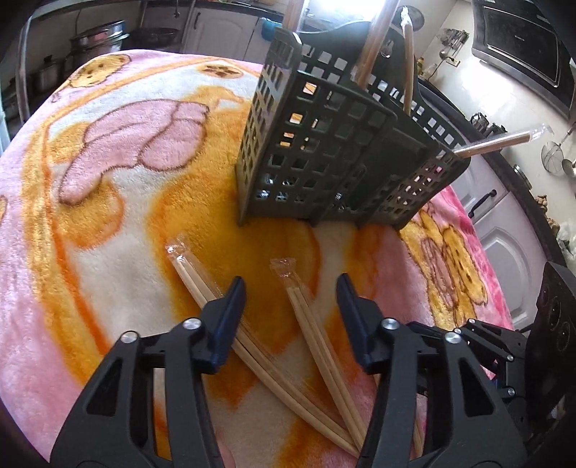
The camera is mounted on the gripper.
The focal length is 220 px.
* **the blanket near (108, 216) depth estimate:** 11.2 cm.
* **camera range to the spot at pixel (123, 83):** 20.4 cm.
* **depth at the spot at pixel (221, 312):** 8.8 cm.
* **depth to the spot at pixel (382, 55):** 12.3 cm.
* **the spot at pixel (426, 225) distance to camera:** 25.6 cm.
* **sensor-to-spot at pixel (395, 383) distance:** 4.8 cm.
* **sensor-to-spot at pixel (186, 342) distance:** 6.5 cm.
